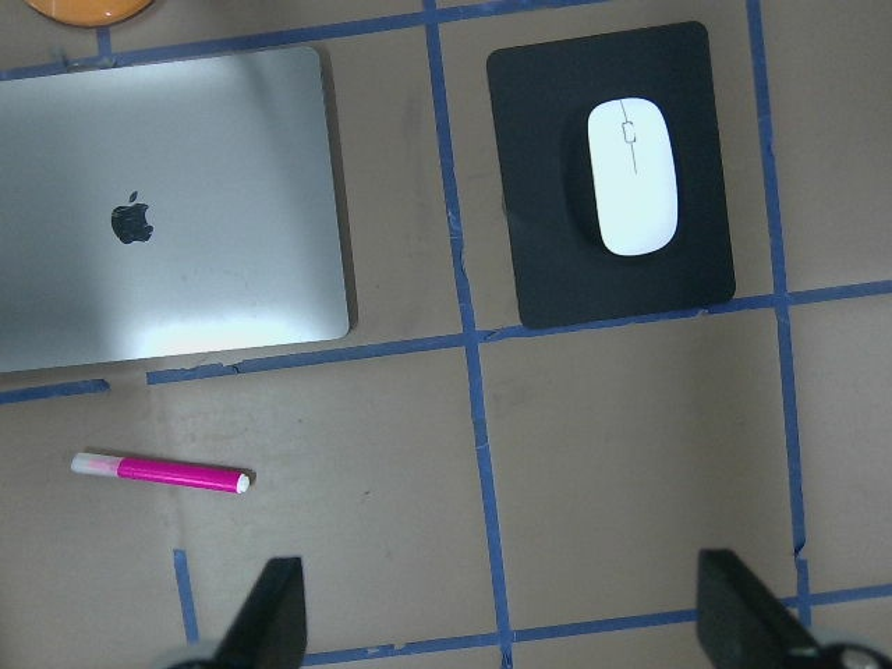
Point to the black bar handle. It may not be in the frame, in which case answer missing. missing
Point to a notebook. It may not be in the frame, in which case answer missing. x=169, y=209
